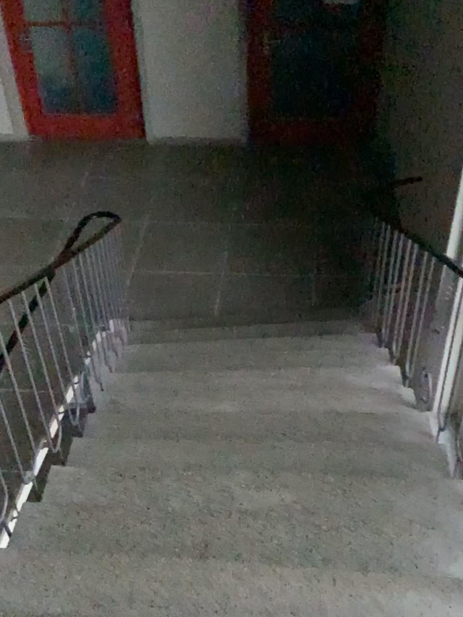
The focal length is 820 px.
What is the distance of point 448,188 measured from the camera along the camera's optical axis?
4939mm

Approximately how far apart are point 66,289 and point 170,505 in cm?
123

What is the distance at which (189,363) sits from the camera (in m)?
4.67

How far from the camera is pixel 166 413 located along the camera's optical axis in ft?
12.9

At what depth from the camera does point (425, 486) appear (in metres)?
3.21

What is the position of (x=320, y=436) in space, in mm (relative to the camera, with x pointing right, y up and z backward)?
(406, -581, -3700)

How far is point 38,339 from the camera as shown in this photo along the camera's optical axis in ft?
10.6

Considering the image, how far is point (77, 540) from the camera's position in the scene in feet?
8.93

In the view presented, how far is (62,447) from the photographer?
3495mm

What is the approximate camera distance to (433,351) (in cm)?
388

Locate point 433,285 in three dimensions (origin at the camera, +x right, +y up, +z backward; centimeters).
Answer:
(95, 11, -387)

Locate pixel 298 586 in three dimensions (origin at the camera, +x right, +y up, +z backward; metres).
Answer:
(0.20, -0.85, -2.47)

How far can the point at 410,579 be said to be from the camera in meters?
2.52
